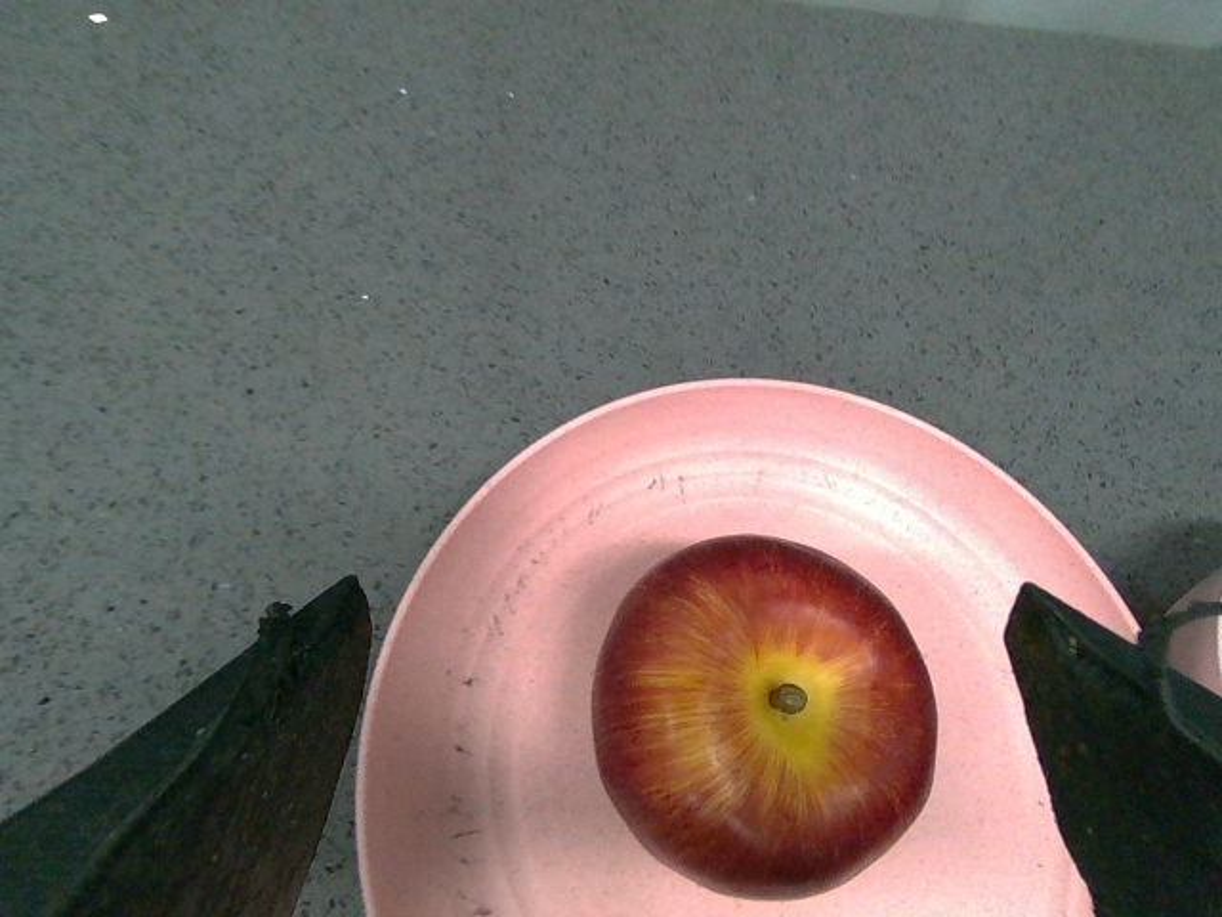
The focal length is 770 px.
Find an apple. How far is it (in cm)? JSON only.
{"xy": [764, 711], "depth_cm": 15.5}
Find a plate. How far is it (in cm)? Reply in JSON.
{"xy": [533, 633], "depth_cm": 22.1}
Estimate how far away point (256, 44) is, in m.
0.34
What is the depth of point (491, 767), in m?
0.20
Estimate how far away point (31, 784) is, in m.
0.20
